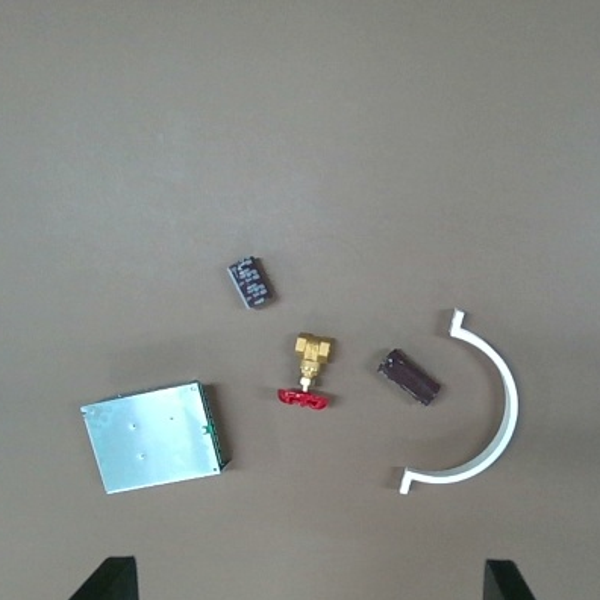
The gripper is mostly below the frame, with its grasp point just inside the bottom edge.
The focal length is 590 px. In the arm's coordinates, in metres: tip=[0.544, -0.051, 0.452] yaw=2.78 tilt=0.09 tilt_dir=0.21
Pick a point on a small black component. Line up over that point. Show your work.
Small black component: pixel (397, 367)
Spot straight below the gripper: (369, 370)
Offset right in the image ≈ 0.030 m
Offset up in the image ≈ 0.006 m
Image right, in the arm's axes = (cos(yaw), sin(yaw)) = (cos(2.78), sin(2.78)) = (-0.935, 0.354)
Image up, in the arm's axes = (-sin(yaw), cos(yaw)) = (-0.354, -0.935)
Move = offset right · image right + offset up · image up = 0.030 · (-0.935, 0.354) + 0.006 · (-0.354, -0.935) = (-0.030, 0.005) m
New position = tip + move = (0.544, -0.051) + (-0.030, 0.005) = (0.514, -0.046) m
Length of the move = √((-0.030)² + 0.005²) = 0.030 m
Lined up already (within 0.02 m)? 0.030 ≥ 0.02, so no
